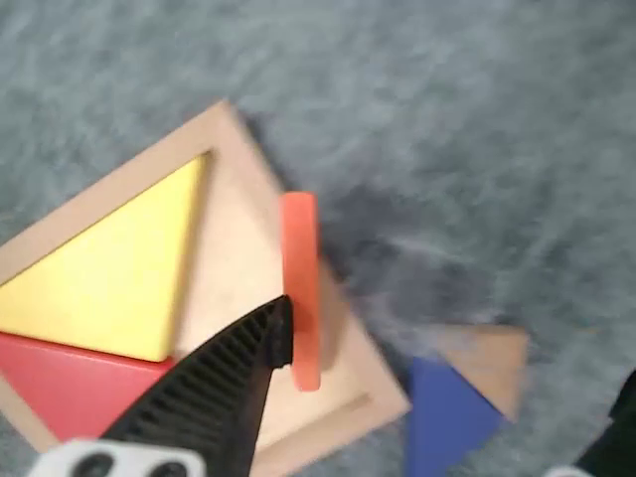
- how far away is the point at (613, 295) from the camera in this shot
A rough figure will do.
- approximately 15 cm
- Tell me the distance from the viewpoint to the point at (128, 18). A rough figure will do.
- approximately 14 cm
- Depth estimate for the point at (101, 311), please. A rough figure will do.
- approximately 16 cm
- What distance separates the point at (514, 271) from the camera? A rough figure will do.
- approximately 15 cm
